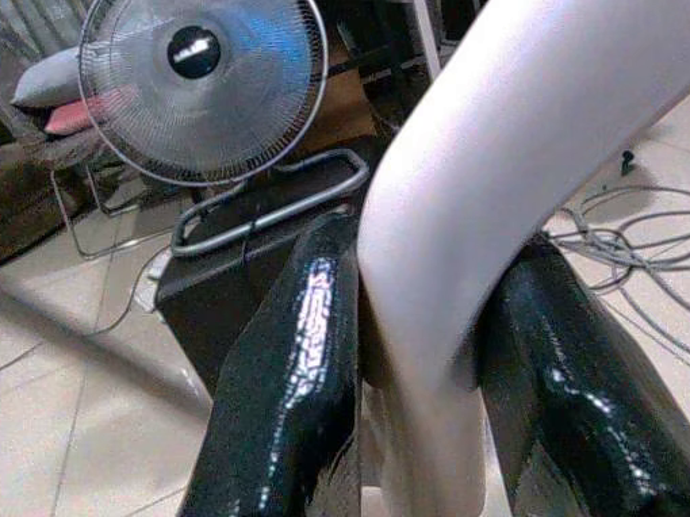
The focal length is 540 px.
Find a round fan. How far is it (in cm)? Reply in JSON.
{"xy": [204, 42], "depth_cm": 89.9}
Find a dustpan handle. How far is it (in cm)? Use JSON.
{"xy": [181, 249], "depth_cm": 95.4}
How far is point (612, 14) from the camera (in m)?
0.06
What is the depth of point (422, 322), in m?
0.07
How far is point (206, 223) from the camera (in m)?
1.03
